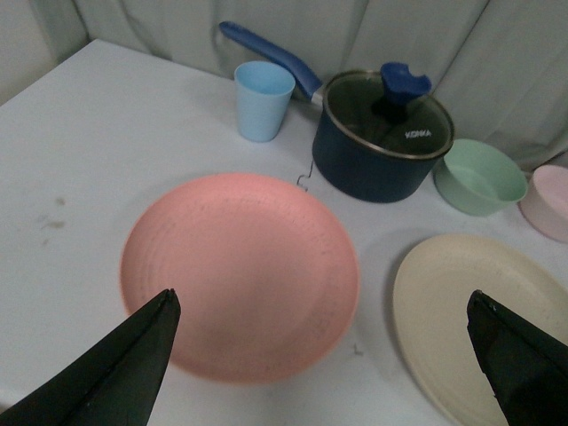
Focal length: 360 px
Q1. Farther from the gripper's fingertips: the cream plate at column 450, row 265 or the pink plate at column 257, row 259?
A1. The cream plate.

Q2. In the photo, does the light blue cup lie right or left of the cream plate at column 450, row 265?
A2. Left.

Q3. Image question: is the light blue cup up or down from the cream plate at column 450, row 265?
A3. Up.

